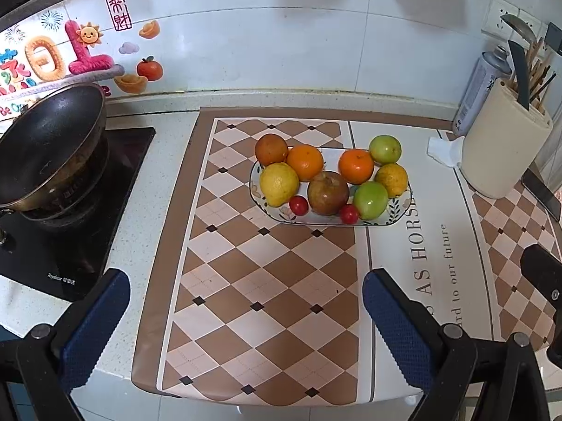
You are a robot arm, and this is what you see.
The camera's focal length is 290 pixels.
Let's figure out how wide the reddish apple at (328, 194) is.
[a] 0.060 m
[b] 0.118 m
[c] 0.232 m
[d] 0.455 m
a
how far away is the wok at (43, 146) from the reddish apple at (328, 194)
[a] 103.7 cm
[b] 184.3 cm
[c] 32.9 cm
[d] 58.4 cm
d
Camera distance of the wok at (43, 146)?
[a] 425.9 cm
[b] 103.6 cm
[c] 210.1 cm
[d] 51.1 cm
d
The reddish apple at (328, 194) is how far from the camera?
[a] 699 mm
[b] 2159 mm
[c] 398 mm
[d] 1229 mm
c
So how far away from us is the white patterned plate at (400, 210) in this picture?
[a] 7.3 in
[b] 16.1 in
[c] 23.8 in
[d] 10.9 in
b
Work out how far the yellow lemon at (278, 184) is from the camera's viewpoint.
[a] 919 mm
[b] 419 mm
b
